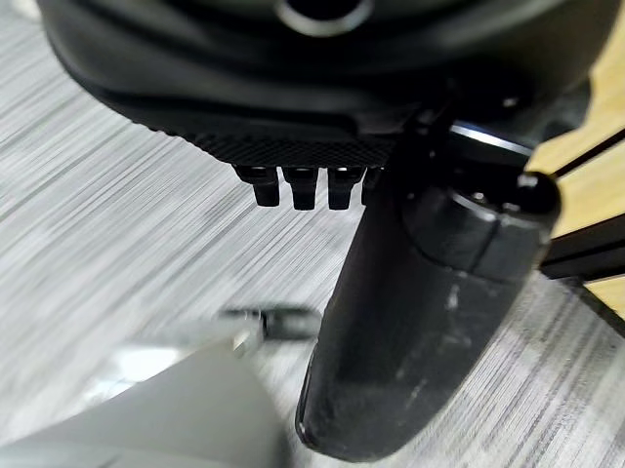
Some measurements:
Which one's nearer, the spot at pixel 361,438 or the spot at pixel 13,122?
Looks like the spot at pixel 361,438.

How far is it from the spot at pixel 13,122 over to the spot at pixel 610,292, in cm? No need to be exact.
Estimated: 132 centimetres.

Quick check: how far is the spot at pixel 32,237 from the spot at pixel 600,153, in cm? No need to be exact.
Roughly 99 centimetres in a straight line.

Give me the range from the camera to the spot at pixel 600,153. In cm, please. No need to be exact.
Somewhere near 41 centimetres.

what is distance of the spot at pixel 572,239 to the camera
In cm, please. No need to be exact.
The depth is 55 centimetres.

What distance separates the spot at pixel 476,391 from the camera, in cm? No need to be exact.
The camera is 55 centimetres from the spot at pixel 476,391.

